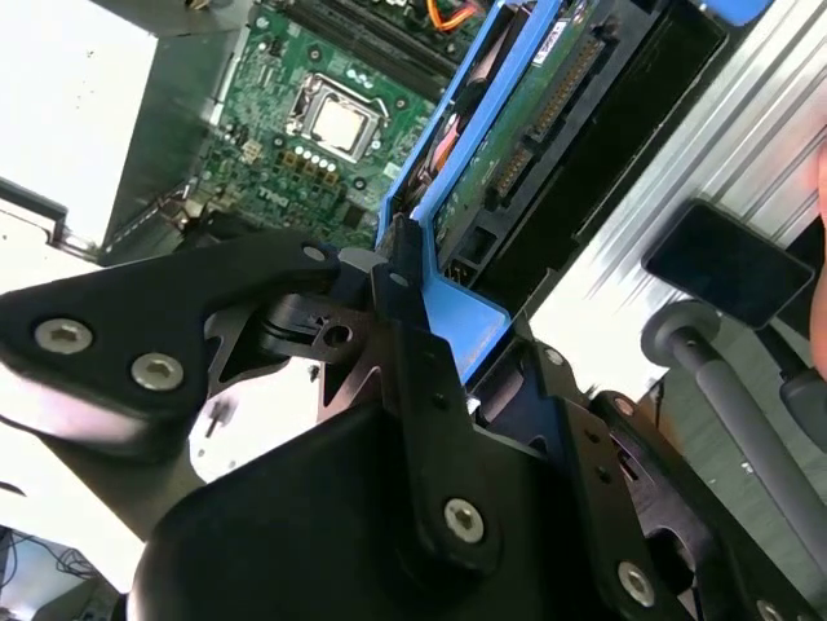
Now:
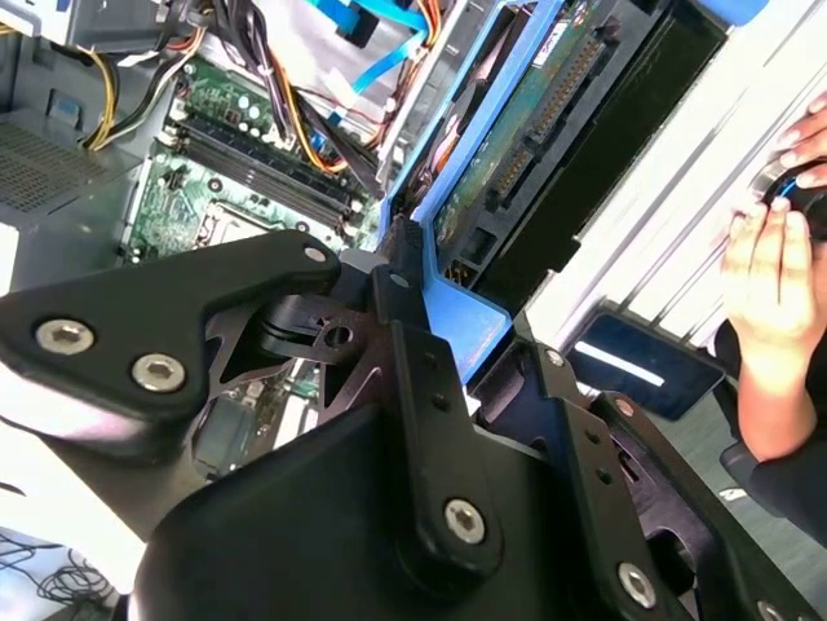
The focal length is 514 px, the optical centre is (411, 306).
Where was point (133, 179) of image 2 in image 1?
[228, 49]
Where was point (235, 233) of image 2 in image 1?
[332, 110]
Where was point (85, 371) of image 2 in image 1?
on the gripper
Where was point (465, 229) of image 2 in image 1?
moved
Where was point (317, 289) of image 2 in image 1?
on the gripper
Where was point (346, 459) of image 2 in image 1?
on the gripper
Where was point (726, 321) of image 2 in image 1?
[817, 219]
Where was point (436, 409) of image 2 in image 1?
on the gripper
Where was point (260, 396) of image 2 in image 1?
hidden
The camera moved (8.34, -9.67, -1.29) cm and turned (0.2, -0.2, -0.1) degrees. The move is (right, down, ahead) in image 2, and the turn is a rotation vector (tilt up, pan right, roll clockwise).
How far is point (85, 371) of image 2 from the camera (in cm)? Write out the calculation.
Same point in image 1: it moves with the camera, so can't triangulate
Depth ≈ 6.4 cm
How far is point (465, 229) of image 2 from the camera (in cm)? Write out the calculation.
Same point in image 1: it moved, so can't triangulate
Depth ≈ 13.7 cm
